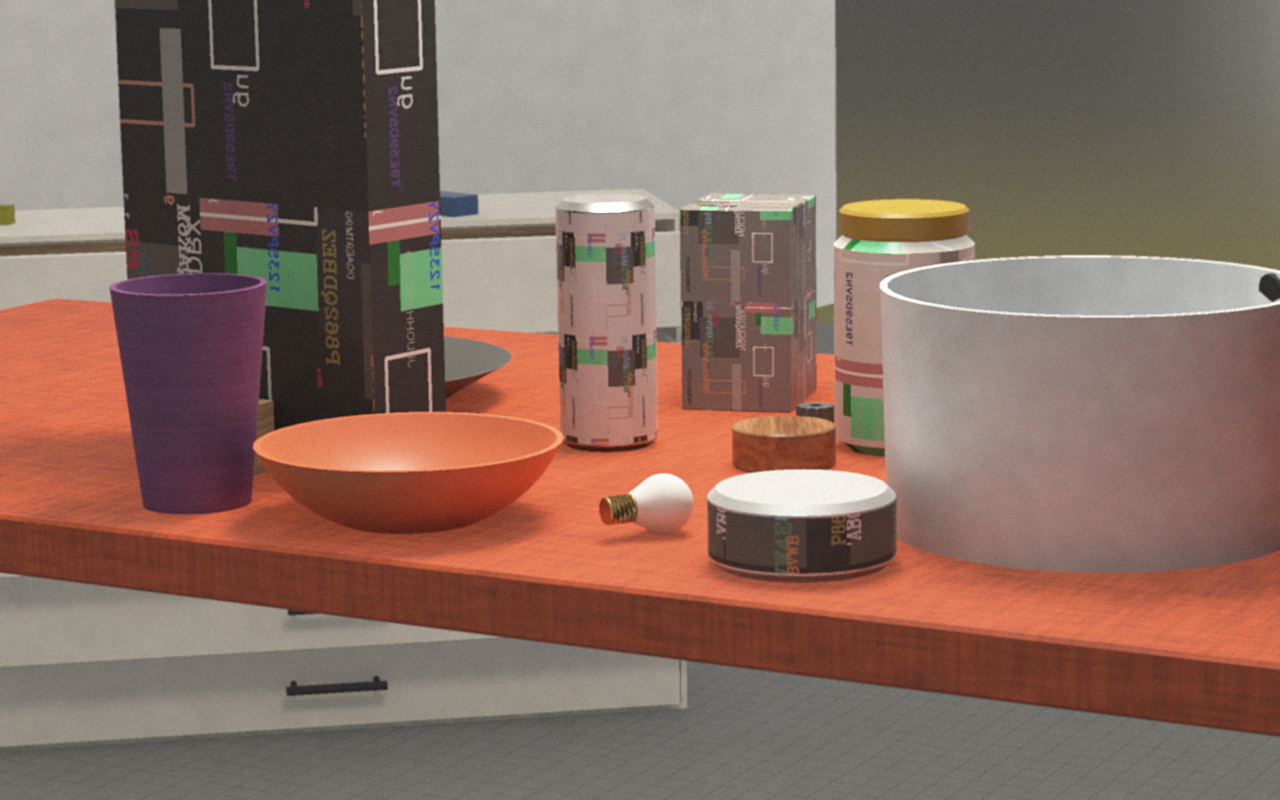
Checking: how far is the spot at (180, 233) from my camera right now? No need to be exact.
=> around 1.7 metres
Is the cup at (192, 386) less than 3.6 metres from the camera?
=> yes
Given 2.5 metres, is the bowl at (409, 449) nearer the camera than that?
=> yes
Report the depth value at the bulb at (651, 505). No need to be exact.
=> around 1.4 metres
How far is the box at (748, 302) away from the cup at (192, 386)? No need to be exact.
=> around 0.4 metres
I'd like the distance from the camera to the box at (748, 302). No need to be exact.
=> around 1.8 metres
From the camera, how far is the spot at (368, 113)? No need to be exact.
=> around 1.6 metres
